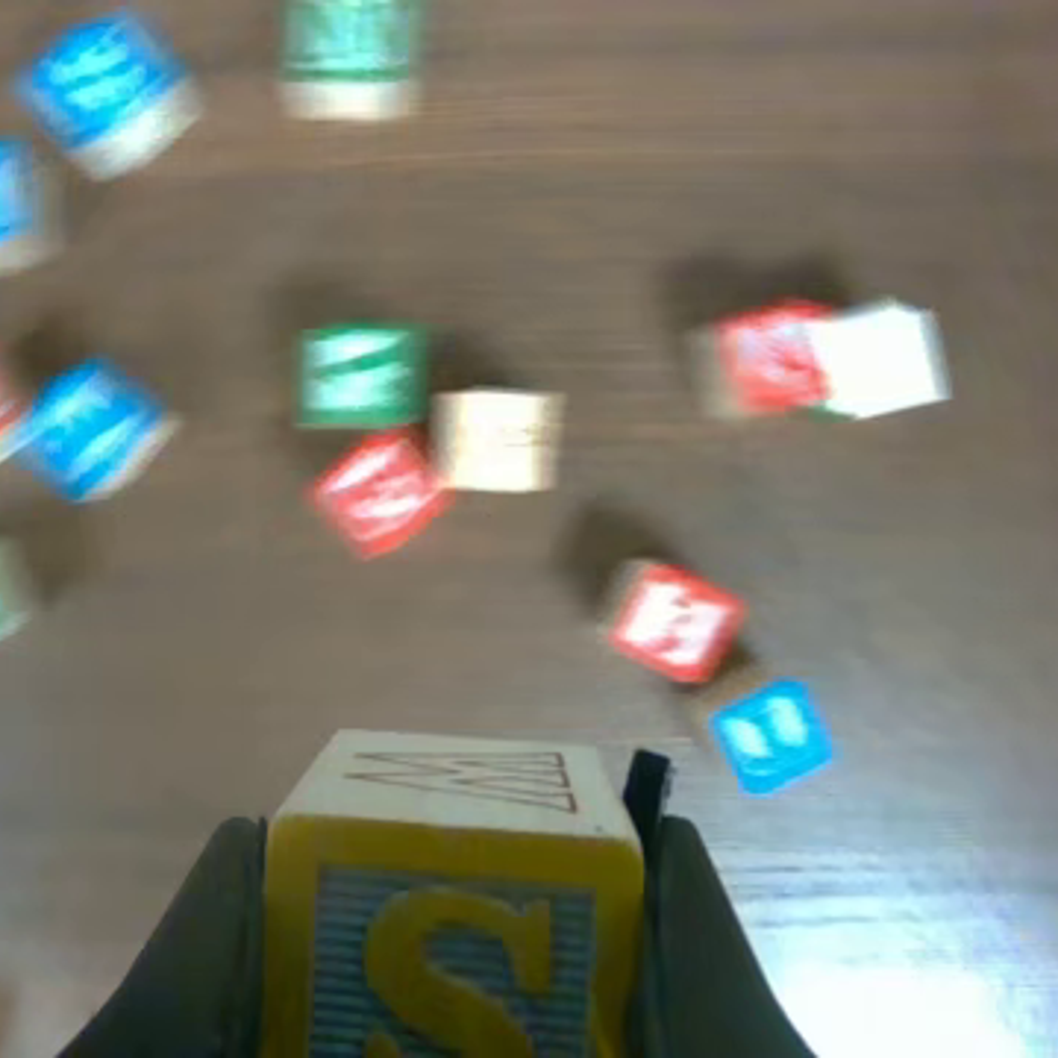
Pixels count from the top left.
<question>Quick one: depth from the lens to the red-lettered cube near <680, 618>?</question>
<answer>0.309 m from the camera.</answer>
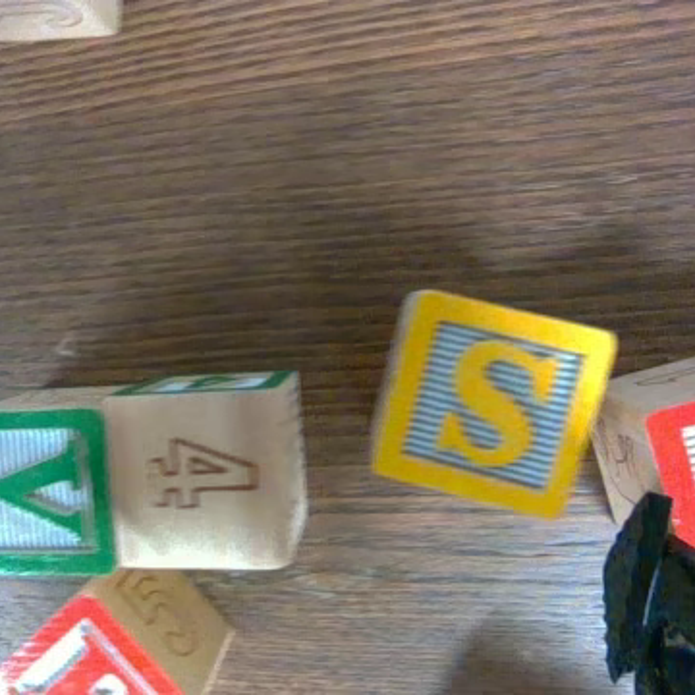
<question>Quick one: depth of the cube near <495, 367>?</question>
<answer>0.096 m from the camera.</answer>
